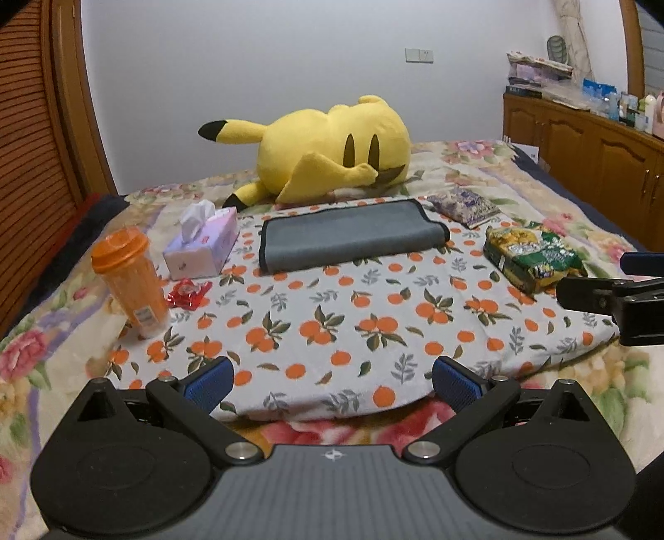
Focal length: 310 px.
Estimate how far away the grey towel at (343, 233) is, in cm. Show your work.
Physical size ~ 30.5 cm
Endpoints: (259, 247), (431, 220)
Apparent size = sqrt((431 - 259)**2 + (247 - 220)**2) = 174 px
Depth = focal length * physical size / apparent size = 310 * 30.5 / 174 = 54.3 cm
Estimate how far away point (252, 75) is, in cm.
136.6
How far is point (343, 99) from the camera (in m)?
1.52
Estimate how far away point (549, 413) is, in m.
0.07
